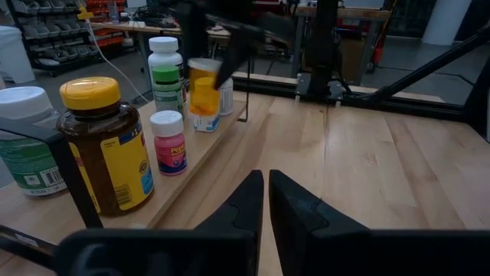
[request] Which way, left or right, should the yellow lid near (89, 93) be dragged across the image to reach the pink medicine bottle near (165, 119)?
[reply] right
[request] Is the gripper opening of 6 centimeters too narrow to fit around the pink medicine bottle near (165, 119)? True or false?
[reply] false
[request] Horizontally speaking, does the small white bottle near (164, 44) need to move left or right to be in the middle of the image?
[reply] right
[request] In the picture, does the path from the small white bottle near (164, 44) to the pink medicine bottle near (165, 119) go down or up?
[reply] down
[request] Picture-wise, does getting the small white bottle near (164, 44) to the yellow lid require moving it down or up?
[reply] down
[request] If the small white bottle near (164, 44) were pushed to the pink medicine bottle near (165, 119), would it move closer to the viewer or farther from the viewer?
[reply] closer
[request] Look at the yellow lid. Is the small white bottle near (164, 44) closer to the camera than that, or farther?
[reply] farther
